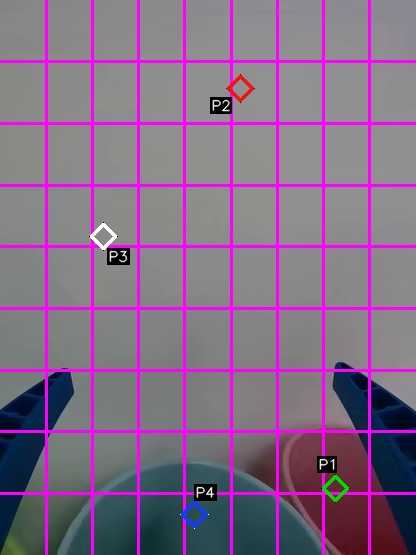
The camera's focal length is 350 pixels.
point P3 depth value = 0.22 metres
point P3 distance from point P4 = 0.22 metres
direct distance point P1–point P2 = 0.38 metres
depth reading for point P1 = 0.35 metres
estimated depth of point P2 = 0.23 metres
